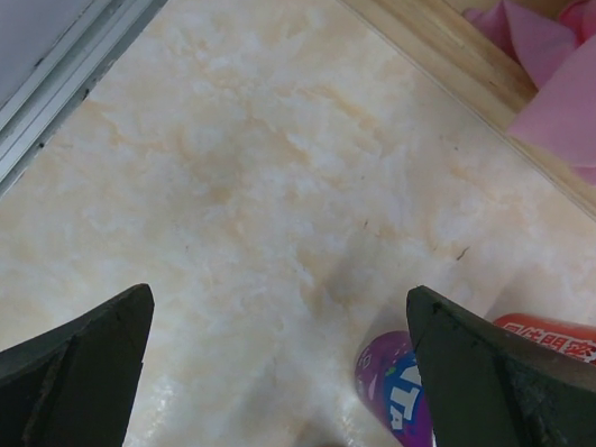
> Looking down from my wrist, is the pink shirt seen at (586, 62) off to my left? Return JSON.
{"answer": false}
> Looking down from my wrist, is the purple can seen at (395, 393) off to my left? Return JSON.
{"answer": false}
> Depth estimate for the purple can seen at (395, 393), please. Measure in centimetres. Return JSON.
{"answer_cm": 24.0}
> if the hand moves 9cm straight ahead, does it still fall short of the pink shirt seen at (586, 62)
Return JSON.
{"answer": true}
